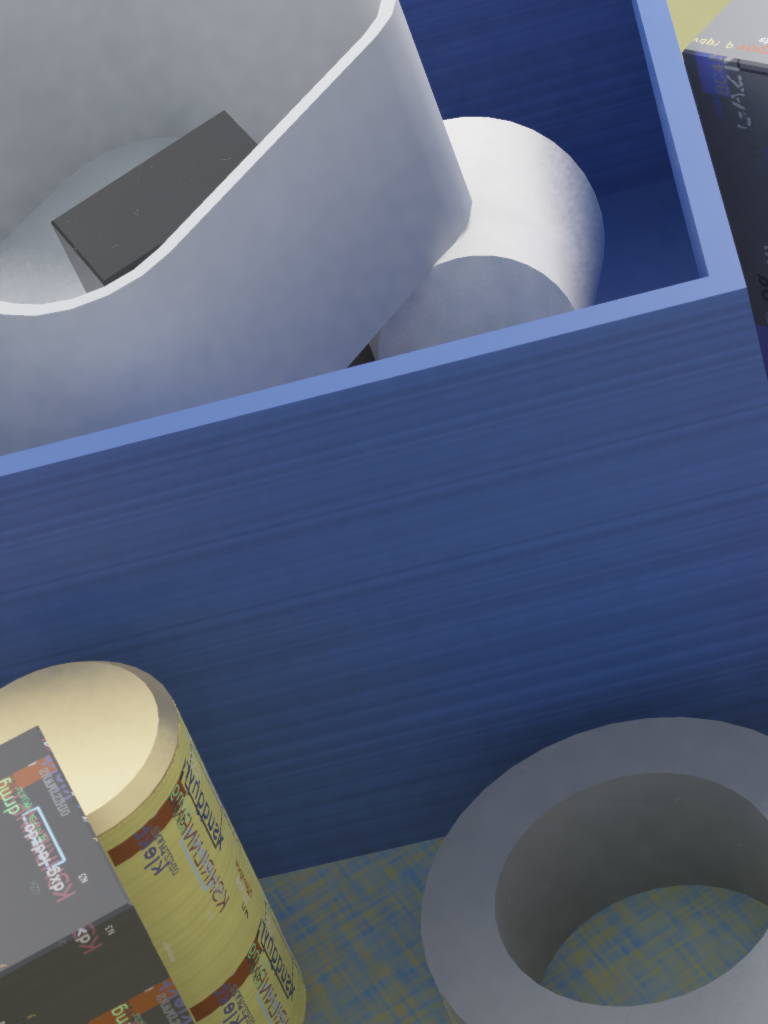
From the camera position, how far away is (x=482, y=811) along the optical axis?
705 millimetres

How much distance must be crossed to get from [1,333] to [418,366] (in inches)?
4.75

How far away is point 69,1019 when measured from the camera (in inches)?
21.95

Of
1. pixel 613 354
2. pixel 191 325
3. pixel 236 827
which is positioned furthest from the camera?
pixel 236 827

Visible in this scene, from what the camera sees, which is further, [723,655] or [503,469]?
[723,655]

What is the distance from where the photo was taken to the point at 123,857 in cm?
64.5

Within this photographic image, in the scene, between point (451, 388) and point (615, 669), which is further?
point (615, 669)

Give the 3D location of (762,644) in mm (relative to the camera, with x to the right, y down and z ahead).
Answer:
(105, 37, 723)

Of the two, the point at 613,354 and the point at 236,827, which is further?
the point at 236,827

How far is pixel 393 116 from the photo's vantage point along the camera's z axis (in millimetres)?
750

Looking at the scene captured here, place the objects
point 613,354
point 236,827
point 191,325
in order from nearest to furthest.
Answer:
1. point 613,354
2. point 191,325
3. point 236,827

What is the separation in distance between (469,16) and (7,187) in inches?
7.03

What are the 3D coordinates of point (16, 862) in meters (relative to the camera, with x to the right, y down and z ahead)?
(-0.080, 0.076, 0.565)

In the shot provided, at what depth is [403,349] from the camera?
78.8 cm

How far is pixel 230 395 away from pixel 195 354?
0.74 inches

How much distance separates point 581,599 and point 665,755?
0.05m

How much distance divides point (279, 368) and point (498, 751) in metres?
0.13

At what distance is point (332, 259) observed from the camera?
0.74 metres

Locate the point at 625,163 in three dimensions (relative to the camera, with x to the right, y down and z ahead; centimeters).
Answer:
(8.9, -12.9, 96.5)

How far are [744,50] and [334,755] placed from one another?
0.23m

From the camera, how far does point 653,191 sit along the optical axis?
0.97 m

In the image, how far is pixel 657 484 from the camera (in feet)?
2.24

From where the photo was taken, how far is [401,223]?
76.2 centimetres
